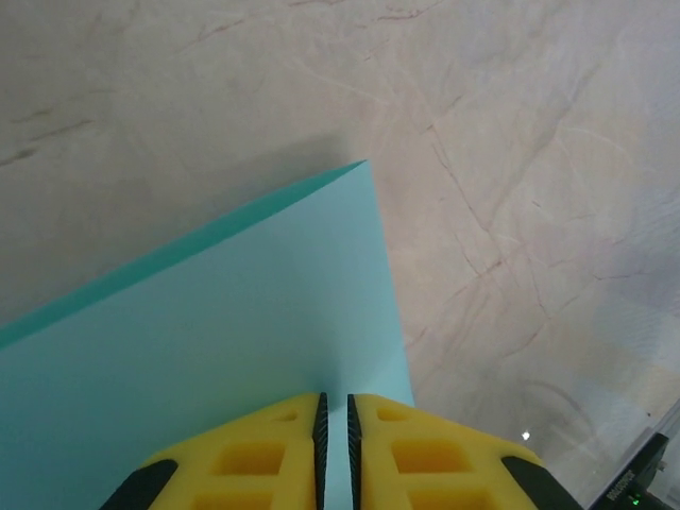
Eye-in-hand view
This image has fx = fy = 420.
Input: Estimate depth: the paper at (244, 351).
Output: In this image, the depth of the paper at (244, 351) is roughly 7 centimetres.
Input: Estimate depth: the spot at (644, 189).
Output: In this image, the depth of the spot at (644, 189) is roughly 19 centimetres.
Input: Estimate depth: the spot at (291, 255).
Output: In this image, the depth of the spot at (291, 255) is roughly 7 centimetres.
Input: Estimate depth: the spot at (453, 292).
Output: In this image, the depth of the spot at (453, 292) is roughly 12 centimetres.
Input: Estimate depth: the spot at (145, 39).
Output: In this image, the depth of the spot at (145, 39) is roughly 6 centimetres.
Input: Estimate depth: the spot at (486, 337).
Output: In this image, the depth of the spot at (486, 337) is roughly 15 centimetres.
